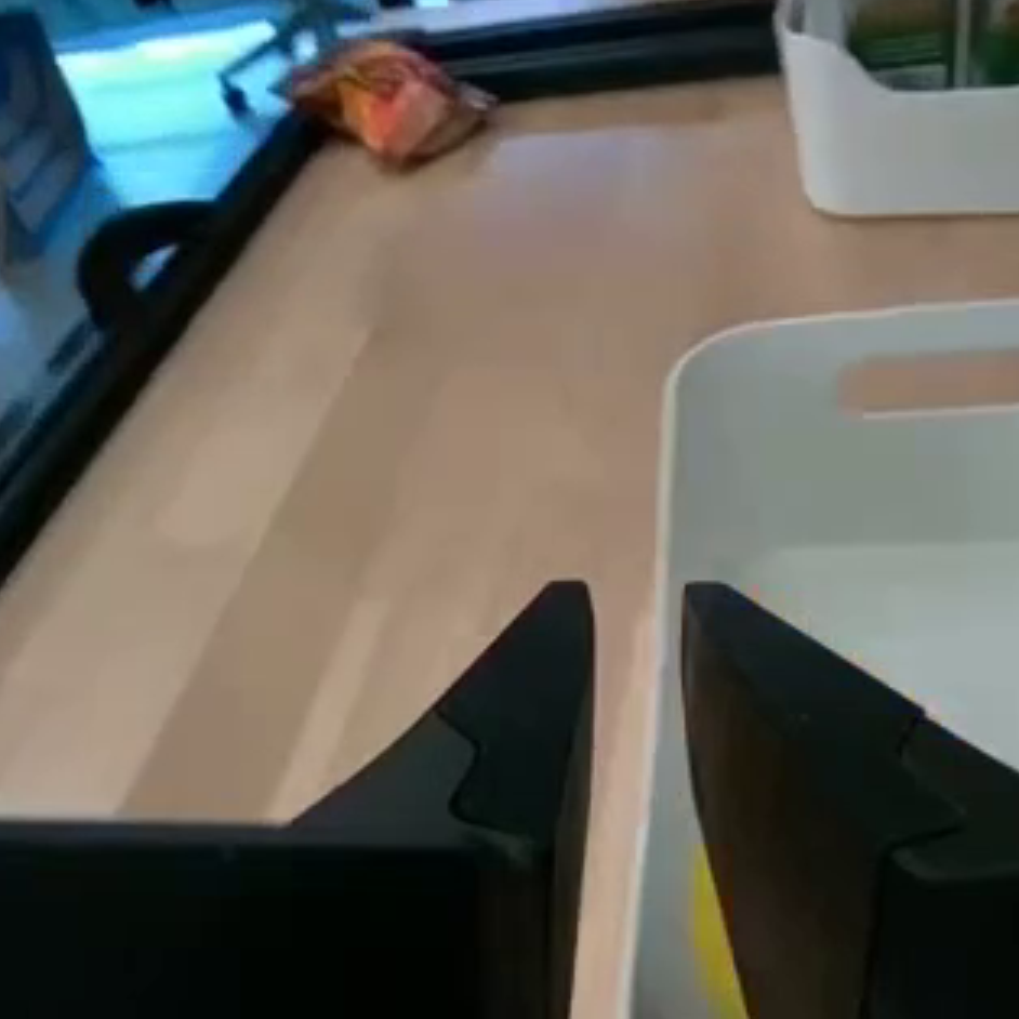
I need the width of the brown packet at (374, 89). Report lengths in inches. Just about 2.3 in.
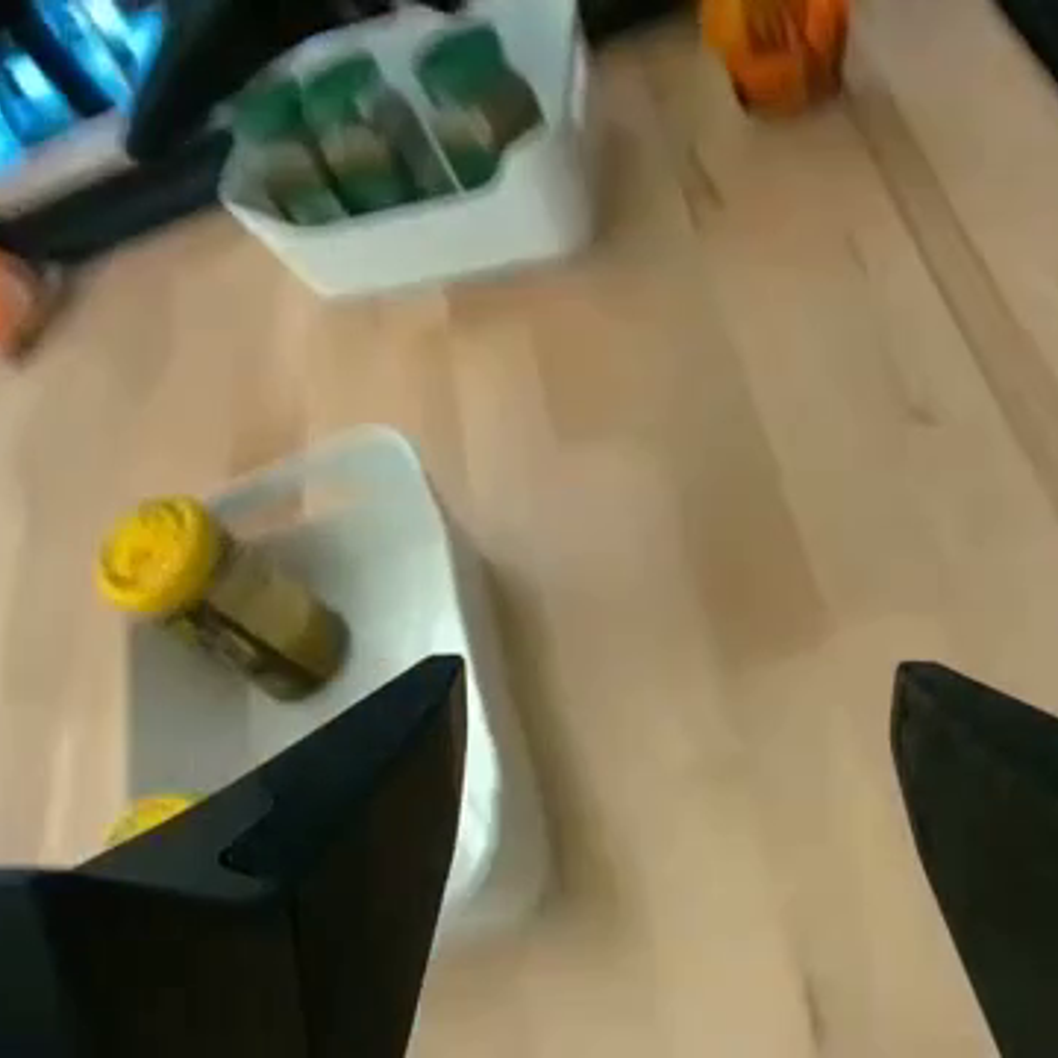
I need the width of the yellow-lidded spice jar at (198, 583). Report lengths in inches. Just about 1.7 in.
